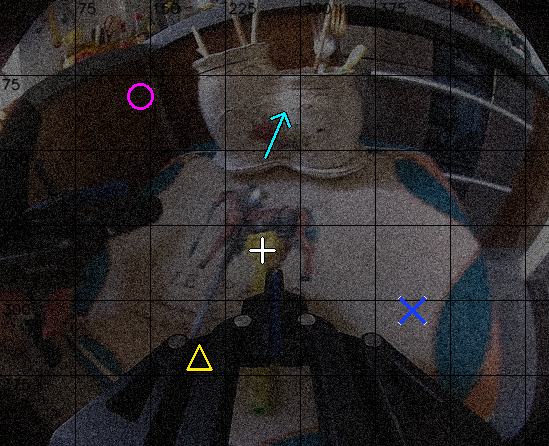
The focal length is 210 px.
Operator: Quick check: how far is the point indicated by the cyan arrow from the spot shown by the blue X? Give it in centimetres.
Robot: 18.8
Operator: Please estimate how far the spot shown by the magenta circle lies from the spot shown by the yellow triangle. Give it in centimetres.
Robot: 58.5
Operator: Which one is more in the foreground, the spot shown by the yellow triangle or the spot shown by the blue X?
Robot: spot shown by the yellow triangle
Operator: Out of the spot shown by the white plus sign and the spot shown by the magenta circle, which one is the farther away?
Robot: spot shown by the magenta circle
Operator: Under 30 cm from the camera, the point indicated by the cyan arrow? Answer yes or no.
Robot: yes
